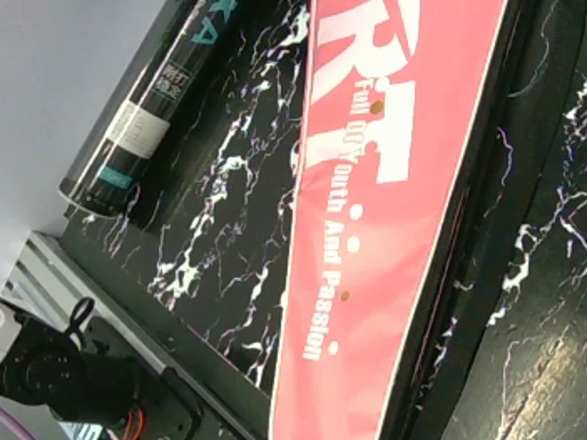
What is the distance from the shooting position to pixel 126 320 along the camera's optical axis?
26.28 inches

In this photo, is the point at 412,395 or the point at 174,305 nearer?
the point at 412,395

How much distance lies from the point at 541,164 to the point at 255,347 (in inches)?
11.27

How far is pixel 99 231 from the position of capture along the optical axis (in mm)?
723

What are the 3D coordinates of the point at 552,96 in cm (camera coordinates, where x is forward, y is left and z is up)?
(38.6, -15.4, 7.4)

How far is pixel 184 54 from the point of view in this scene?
623 mm

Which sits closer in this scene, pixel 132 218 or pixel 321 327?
pixel 321 327

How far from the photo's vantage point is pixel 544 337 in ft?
1.241

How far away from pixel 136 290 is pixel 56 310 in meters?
0.149

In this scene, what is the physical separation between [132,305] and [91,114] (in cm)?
33.2

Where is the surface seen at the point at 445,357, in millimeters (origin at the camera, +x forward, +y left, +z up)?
(421, -99, -90)

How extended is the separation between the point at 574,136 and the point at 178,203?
38.3 cm

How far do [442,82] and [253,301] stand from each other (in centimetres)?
25.1

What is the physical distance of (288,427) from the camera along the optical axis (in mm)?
474

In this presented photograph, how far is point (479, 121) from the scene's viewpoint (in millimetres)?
410

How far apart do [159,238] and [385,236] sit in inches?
11.36

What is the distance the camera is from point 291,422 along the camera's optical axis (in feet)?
1.551

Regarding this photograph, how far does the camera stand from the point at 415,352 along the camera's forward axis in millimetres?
425

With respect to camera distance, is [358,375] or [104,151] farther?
[104,151]

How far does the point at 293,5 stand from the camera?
0.571m

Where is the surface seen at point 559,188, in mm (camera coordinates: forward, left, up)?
(380, -157, 19)
